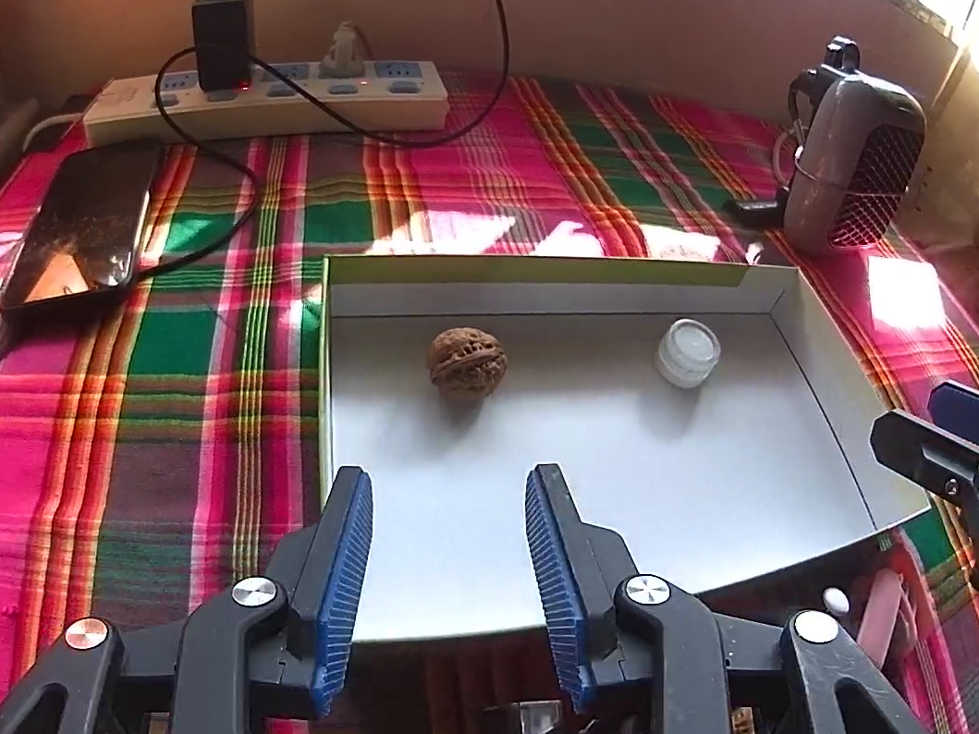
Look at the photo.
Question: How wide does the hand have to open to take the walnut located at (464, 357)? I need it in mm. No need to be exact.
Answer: 30 mm.

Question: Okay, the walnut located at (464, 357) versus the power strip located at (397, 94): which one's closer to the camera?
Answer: The walnut.

